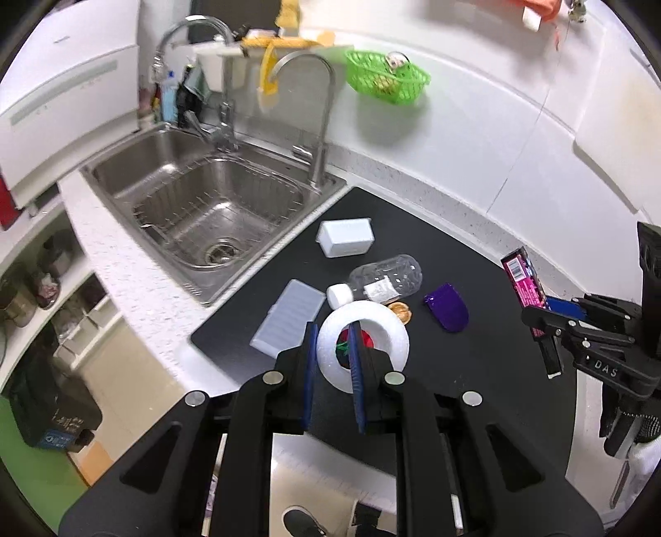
Estimate depth: pixel x=473, y=273.

428 mm

Estimate depth: pixel x=354, y=429.

234 mm

Estimate depth: pixel x=426, y=123.

420 mm

